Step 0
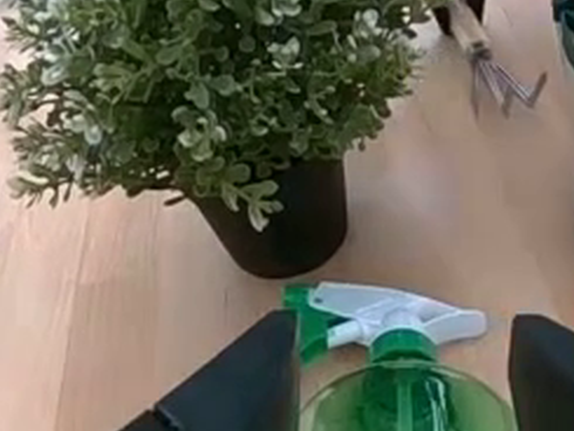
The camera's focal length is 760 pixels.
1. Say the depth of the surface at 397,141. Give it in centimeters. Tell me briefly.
About 43.4 centimetres.
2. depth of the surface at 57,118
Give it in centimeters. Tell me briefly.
Maybe 27.4 centimetres.
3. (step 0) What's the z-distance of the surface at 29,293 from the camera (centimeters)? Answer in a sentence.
It's roughly 42.1 centimetres from the lens.
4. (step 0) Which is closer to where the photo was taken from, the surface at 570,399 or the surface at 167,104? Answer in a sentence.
The nearer one is the surface at 570,399.
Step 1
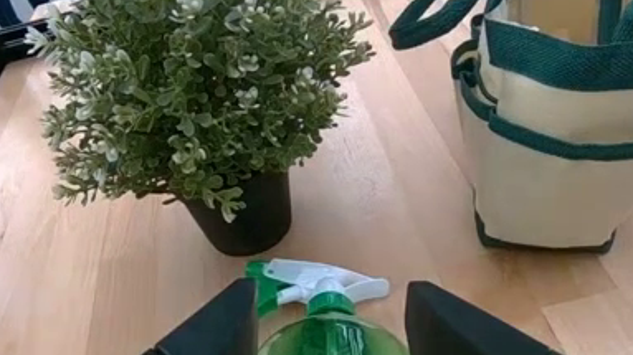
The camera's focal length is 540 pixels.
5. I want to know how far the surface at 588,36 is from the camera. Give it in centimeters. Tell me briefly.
41.7 centimetres.
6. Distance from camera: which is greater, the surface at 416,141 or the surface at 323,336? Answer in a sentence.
The surface at 416,141 is the more distant one.
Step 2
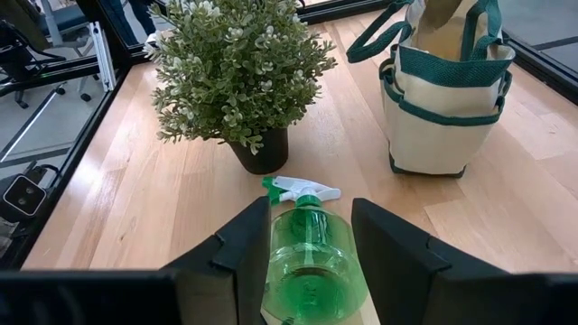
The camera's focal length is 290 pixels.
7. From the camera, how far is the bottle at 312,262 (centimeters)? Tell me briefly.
Around 20.2 centimetres.
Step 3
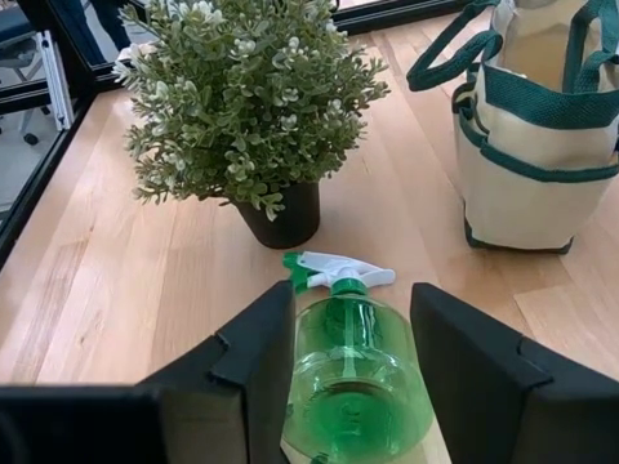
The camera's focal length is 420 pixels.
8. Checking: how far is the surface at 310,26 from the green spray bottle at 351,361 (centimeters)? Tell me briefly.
approx 18.5 centimetres
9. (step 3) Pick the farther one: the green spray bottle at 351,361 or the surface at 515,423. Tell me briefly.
the green spray bottle at 351,361
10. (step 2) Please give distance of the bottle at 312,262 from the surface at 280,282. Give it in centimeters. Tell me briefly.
2.8 centimetres
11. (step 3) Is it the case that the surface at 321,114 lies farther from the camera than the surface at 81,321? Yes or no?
no
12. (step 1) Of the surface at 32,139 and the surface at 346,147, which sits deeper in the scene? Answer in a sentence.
The surface at 32,139 is the more distant one.
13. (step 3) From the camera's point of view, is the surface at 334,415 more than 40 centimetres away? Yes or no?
no
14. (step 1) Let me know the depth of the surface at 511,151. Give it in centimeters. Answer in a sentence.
Its depth is about 27.7 centimetres.
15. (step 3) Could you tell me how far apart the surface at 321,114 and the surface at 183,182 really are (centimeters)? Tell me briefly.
~9.8 centimetres
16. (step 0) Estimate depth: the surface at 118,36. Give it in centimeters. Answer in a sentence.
That's 24.4 centimetres.
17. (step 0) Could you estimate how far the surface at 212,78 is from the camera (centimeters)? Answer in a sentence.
It's roughly 25.3 centimetres from the lens.
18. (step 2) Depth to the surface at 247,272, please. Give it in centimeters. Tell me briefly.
Maybe 7.1 centimetres.
